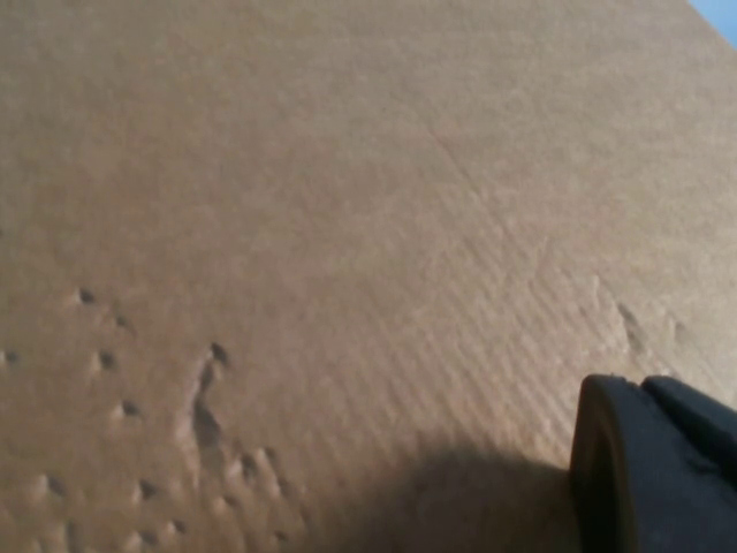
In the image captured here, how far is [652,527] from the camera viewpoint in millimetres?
76

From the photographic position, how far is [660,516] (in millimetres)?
78
